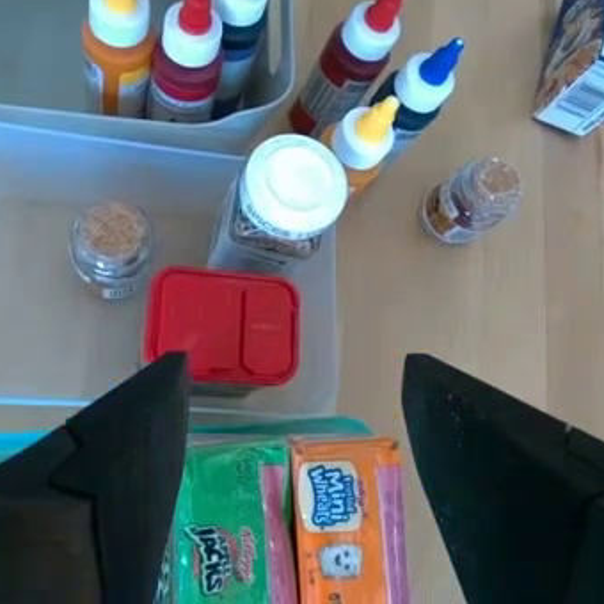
As the camera sees it, on which side, right or left, is the red-lidded jar at <224, 313> free to be touched without a sideways swipe also catching the small spice jar at <111, 242>? Answer: right
Reading the camera's view from left to right, is the gripper reached after the small spice jar at <111, 242>? Answer: yes
